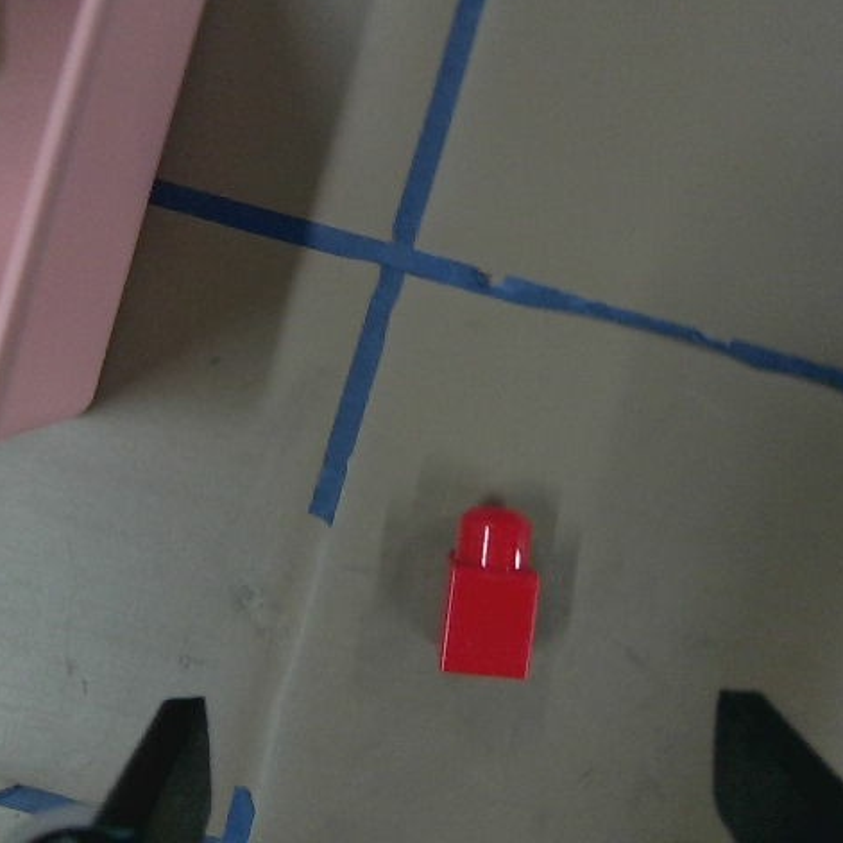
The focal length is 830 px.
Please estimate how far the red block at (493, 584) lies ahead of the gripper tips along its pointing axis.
12.6 cm

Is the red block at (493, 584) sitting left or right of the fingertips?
Right

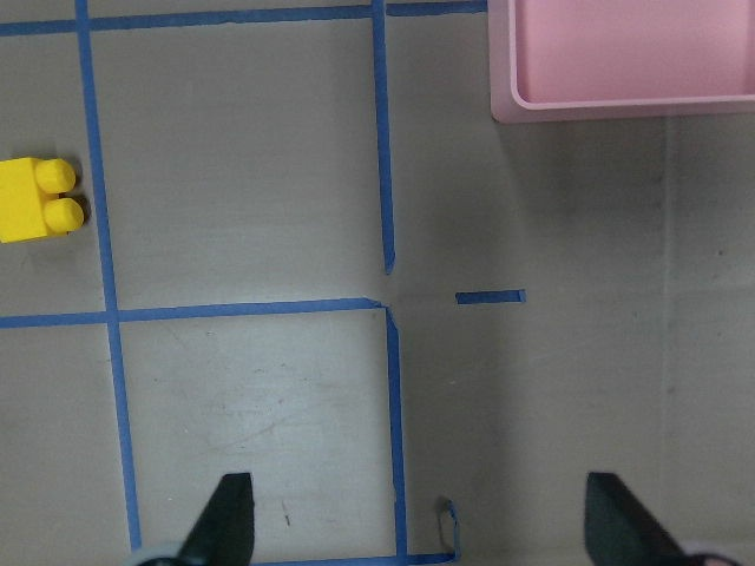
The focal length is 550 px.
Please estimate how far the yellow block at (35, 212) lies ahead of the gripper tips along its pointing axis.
28.1 cm

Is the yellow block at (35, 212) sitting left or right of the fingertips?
Left

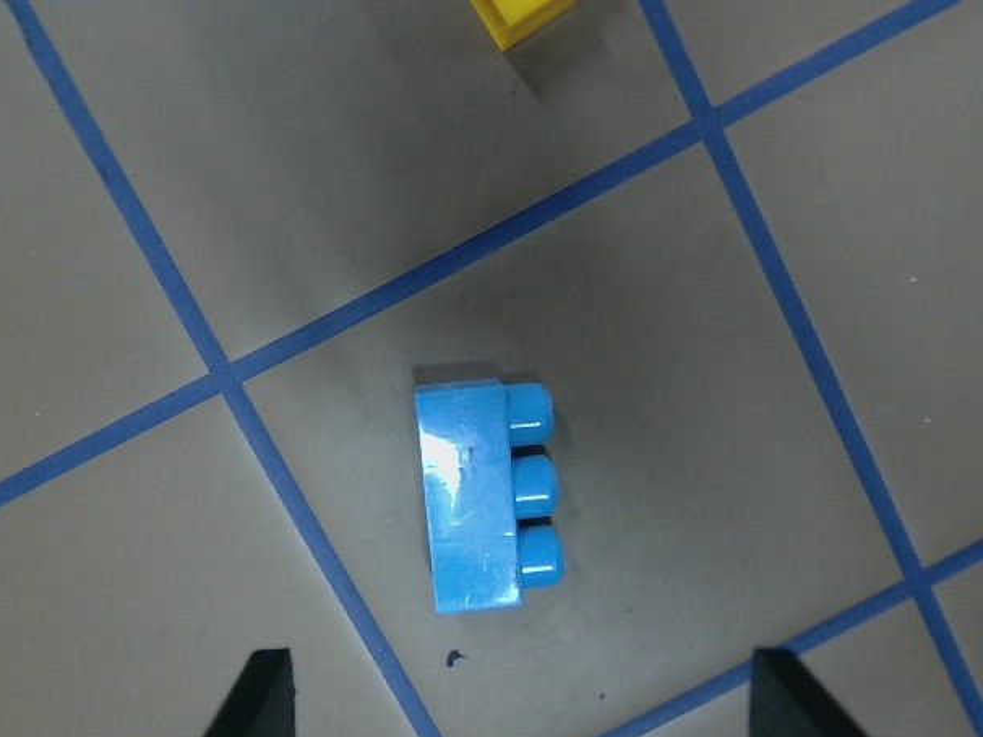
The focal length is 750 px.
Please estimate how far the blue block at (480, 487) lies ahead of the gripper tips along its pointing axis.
15.2 cm

